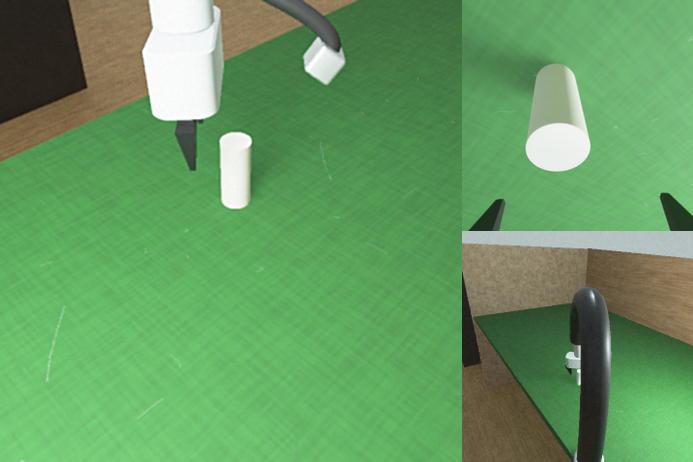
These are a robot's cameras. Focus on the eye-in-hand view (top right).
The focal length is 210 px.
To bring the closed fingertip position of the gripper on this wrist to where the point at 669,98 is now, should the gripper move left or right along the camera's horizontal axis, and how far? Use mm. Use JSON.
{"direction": "right", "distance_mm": 71}

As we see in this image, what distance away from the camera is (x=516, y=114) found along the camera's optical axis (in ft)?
0.520

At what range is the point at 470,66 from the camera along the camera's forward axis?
13.5cm

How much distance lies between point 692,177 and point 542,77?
198mm

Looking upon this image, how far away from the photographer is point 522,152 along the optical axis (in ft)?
0.590

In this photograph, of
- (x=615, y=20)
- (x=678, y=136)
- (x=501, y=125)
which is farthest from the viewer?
(x=678, y=136)

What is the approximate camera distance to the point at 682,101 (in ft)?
0.549

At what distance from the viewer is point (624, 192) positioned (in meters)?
0.228

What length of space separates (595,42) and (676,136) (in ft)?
0.381

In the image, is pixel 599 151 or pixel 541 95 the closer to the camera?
pixel 541 95

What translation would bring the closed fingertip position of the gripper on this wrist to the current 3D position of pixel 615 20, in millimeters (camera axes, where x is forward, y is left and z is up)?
(19, -21, 102)

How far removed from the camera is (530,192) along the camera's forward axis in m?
0.212

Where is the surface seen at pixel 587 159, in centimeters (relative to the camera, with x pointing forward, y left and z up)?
(19.3, -0.9, -4.1)

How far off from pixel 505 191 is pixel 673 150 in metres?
0.168

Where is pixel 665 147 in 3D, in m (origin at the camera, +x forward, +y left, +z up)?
(0.195, -0.083, -0.030)

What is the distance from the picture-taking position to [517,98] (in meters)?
0.151

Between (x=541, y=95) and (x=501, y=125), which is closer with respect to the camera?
(x=541, y=95)

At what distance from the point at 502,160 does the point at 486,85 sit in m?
0.073

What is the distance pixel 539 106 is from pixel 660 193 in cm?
20.0

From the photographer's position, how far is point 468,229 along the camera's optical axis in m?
0.236

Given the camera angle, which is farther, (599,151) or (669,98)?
(599,151)

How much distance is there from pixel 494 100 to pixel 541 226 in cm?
17.6

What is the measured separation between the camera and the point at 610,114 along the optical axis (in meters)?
0.167

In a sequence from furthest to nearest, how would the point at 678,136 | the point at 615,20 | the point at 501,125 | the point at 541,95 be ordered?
1. the point at 678,136
2. the point at 501,125
3. the point at 615,20
4. the point at 541,95

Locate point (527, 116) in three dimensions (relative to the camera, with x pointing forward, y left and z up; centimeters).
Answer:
(16.0, 3.9, 0.0)

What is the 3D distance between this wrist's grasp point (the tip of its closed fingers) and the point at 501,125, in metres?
0.089
